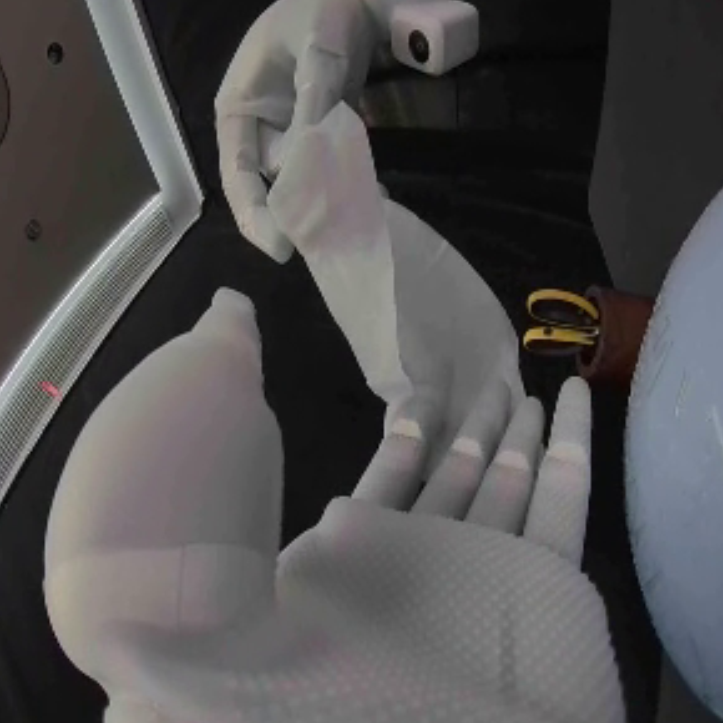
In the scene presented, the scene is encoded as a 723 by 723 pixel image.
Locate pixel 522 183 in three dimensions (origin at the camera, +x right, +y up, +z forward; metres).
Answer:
(0.525, 0.446, 0.969)

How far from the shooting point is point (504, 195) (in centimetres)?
97.2

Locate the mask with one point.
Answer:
(377, 277)

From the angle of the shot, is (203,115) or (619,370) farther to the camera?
(203,115)

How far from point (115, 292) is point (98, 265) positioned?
13.6 centimetres

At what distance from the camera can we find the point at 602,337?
0.294 m

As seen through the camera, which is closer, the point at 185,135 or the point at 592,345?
the point at 592,345

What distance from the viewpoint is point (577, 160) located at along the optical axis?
89.9cm

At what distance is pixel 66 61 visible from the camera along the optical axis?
0.728 m

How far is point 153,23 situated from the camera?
0.965 metres

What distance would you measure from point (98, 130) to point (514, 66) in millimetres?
1501

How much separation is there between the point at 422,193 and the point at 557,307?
0.872m

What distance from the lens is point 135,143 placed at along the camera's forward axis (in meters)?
1.107

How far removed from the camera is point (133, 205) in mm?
1184

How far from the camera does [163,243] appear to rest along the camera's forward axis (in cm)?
138.2

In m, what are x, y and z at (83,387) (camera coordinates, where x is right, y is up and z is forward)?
(-1.107, -0.098, 1.066)

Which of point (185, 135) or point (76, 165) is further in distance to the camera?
point (185, 135)

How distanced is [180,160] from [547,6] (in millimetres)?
1544
